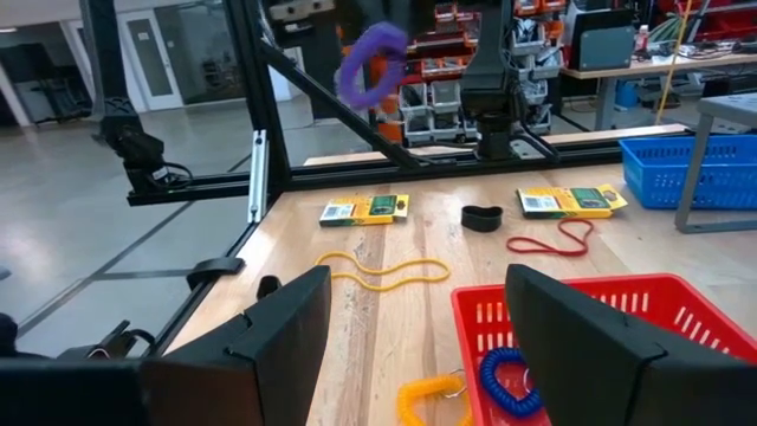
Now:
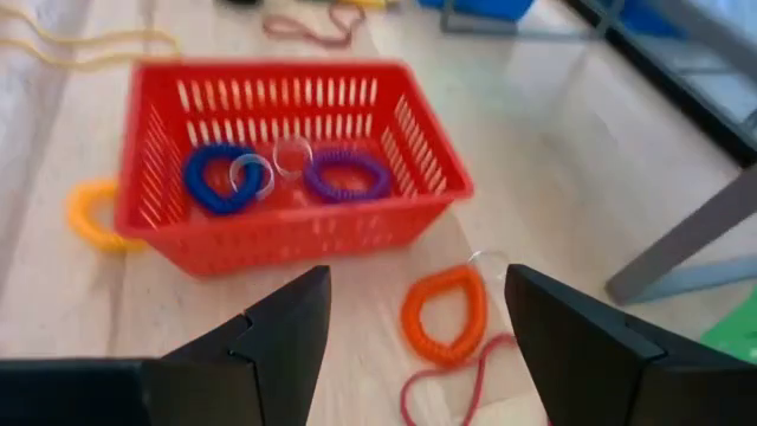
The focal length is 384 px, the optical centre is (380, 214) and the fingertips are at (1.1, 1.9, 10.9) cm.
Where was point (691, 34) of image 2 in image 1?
out of view
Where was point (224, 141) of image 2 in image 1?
[505, 347]
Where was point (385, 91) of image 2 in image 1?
[657, 300]
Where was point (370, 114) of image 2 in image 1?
[644, 318]
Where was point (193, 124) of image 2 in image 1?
[482, 333]
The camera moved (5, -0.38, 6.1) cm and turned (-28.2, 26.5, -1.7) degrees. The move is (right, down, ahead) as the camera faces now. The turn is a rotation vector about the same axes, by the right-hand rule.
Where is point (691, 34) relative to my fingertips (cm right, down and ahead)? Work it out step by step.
In image 1: out of view, so can't triangulate
Estimated depth ~ 17.0 cm
Right of the camera ~ 14.0 cm
Down from the camera ~ -8.1 cm
Offset = (right, down, depth) - fingertips = (14.0, -8.1, 17.0) - (1.1, 1.9, 10.9) = (12.9, -10.0, 6.1) cm
Would closing now pinch that exact spot? no
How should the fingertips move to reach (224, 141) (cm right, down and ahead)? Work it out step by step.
In image 1: (505, 347)
Lens distortion: small
Corrected for the turn = (505, 347) rotated by (28.2, -26.5, 1.7) degrees = (317, 149)
Shift in x = 317 - 224 = 93 px
Pixels from centre = 317 - 380 = -63 px
Depth = (focal length * move right - pixels from centre * move ahead) / shift = (384 * 5 - (-63) * 6.1) / 93 = (1920 - (-384.3)) / 93 = 2304.3 / 93 = 24.8 cm
Right of the camera = (x - centre x) * depth / focal length = (224 - 380) * 24.8 / 384 = -10.1 cm
Down from the camera = (y - centre y) * depth / focal length = (141 - 214) * 24.8 / 384 = -4.7 cm
Offset = (right, down, depth) - fingertips = (-10.1, -4.7, 24.8) - (1.1, 1.9, 10.9) = (-11.2, -6.6, 13.9) cm
Would closing now pinch that exact spot? no
